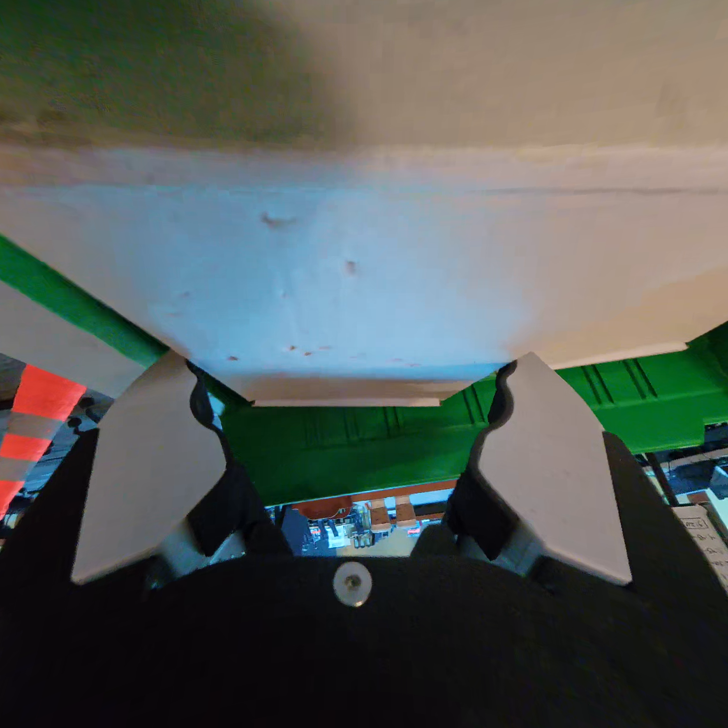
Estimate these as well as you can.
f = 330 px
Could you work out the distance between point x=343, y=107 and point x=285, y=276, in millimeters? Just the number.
29
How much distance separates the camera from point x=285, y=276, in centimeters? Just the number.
6.1
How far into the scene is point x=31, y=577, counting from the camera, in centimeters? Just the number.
5.2
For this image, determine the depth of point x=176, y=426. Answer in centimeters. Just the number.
8.0
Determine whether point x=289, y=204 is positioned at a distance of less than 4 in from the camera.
Yes
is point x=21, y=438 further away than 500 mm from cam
Yes
